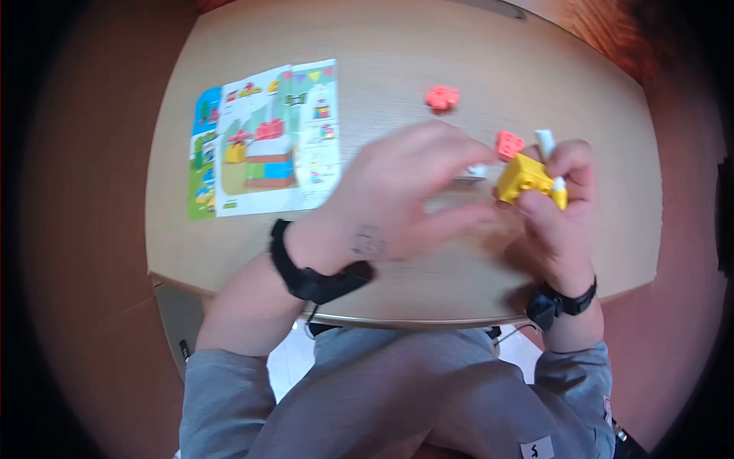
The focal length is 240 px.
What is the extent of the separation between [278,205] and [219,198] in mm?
95

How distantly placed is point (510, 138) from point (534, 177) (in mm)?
145

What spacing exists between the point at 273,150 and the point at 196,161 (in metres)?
0.137

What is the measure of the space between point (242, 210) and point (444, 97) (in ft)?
0.930

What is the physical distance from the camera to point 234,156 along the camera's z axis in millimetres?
262

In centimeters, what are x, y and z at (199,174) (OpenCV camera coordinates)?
(-25.8, -6.6, 26.4)

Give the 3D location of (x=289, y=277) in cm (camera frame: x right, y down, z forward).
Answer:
(-7.3, 4.8, 18.3)

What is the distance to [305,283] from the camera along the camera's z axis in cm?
18.4

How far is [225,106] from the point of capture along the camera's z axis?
257mm

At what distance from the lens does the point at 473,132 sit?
0.823 feet

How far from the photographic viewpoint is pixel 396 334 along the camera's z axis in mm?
321

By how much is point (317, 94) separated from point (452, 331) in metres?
0.371

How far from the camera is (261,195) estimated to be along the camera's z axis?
0.264 meters

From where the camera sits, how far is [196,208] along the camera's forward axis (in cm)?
26.7

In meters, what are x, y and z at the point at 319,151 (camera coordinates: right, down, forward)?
(-0.068, -0.080, 0.262)

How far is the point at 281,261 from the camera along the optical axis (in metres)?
0.186

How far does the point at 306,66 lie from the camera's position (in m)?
0.254

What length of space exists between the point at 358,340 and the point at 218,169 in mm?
319
